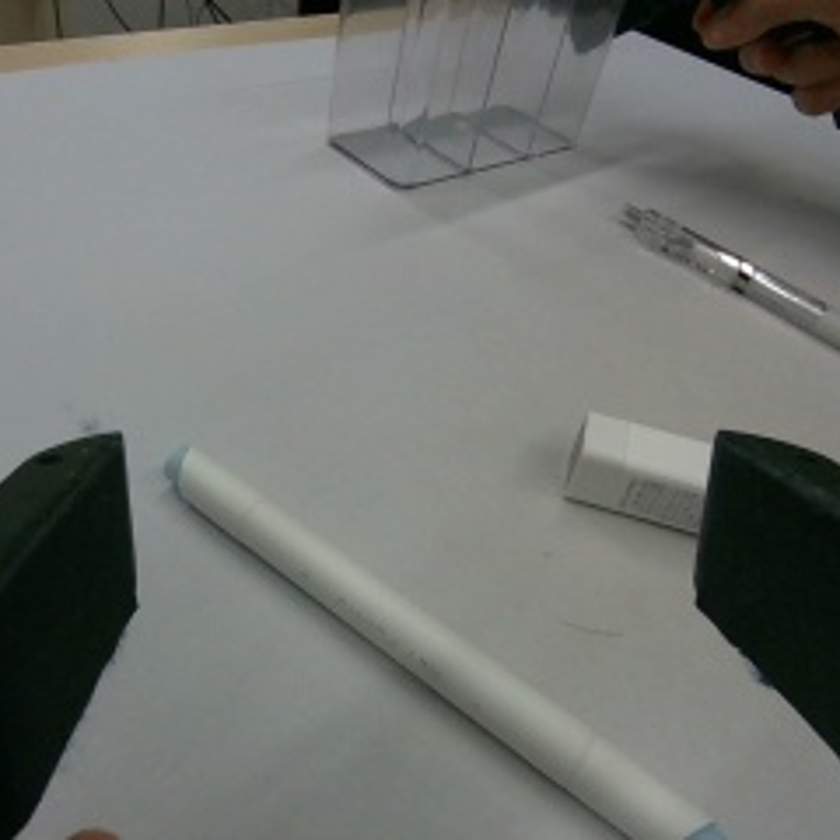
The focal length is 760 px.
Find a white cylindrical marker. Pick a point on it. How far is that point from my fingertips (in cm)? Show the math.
Where the fingertips would meet: at (421, 471), depth ≈ 11.4 cm
White cylindrical marker: at (502, 705), depth ≈ 15.6 cm
Forward = object depth - fingertip depth = 15.6 - 11.4 = 4.2 cm
Right of the fingertips ≈ 2.0 cm
Down from the fingertips ≈ 5.1 cm
Total distance = √(forward² + right² + down²) = √(4.2² + 2.0² + 5.1²) = 6.9 cm
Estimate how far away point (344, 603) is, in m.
0.172
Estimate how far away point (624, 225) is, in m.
0.346
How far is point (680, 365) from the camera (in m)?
0.271
